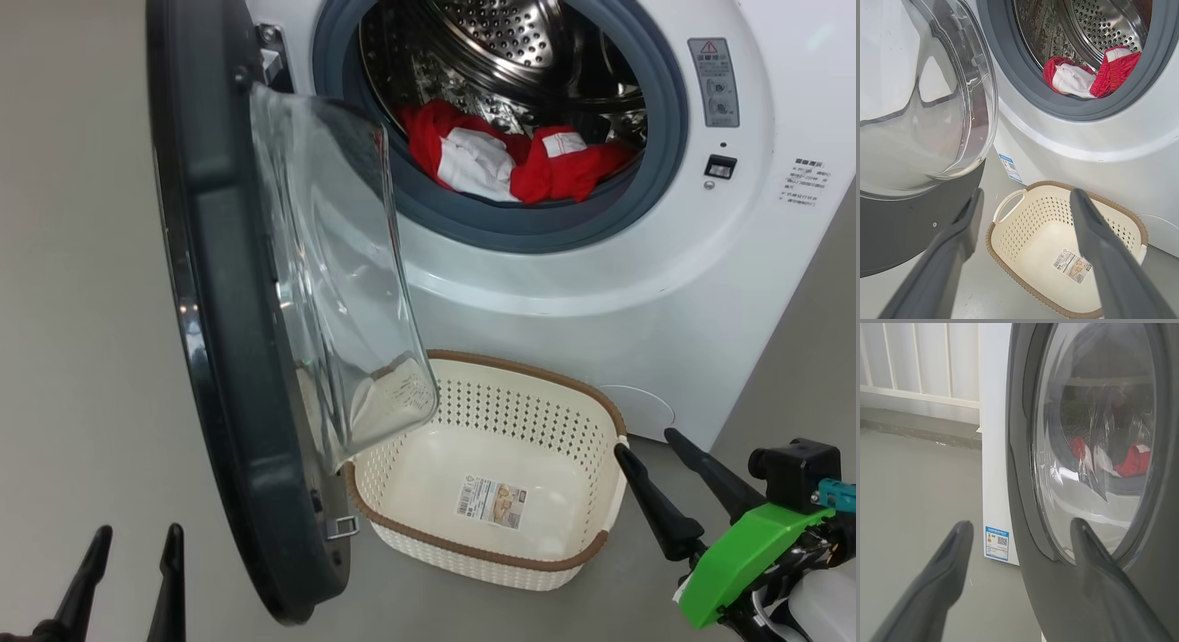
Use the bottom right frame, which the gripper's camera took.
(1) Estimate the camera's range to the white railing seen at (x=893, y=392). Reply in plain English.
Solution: Somewhere near 127.1cm.
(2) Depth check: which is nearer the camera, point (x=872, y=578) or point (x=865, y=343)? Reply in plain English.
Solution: Point (x=872, y=578) is nearer.
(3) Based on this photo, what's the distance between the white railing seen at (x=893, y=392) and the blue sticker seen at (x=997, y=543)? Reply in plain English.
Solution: About 104.5cm, straight-line.
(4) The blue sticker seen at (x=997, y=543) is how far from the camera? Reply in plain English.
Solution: About 63.0cm from the camera.
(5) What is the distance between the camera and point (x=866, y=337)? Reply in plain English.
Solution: I'd say 117.7cm.
